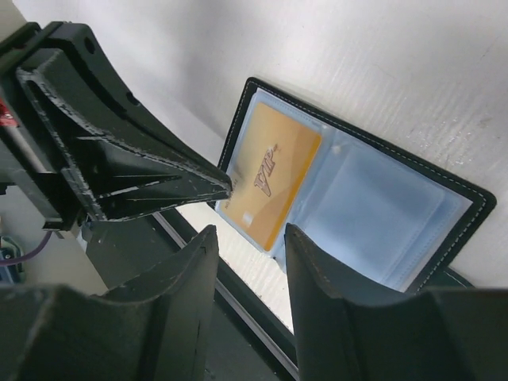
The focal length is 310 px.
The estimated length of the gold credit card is 8.5cm.
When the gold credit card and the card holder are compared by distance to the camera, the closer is the card holder.
